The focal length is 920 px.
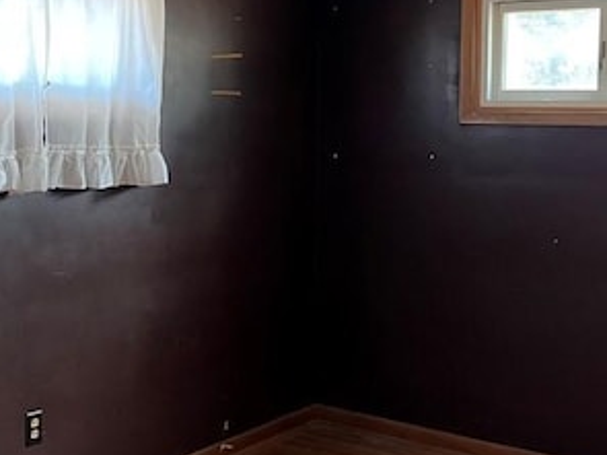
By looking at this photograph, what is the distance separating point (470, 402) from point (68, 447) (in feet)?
5.71

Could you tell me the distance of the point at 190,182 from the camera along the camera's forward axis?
3.82 m

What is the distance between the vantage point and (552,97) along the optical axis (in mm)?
3833

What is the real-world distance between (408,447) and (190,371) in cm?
107

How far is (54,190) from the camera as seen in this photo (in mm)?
3252

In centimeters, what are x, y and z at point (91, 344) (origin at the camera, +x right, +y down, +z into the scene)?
(-78, 43, 346)

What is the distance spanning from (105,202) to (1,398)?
0.78 meters

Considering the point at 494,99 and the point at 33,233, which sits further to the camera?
the point at 494,99

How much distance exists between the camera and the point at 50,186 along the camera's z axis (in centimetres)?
318

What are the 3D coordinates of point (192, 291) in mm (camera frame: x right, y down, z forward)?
(-461, 262, 3874)

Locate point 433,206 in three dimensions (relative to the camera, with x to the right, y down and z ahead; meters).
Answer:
(0.58, -0.09, 4.15)

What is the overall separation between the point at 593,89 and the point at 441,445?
1.71 m

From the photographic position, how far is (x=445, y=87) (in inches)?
160

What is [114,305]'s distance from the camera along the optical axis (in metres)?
3.53

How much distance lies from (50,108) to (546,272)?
6.87 feet

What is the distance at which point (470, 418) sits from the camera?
13.5 feet

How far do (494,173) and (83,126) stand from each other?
5.74 ft

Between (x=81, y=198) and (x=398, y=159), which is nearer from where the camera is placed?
(x=81, y=198)

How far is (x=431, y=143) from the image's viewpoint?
412cm

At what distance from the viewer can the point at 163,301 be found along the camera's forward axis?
3737 mm
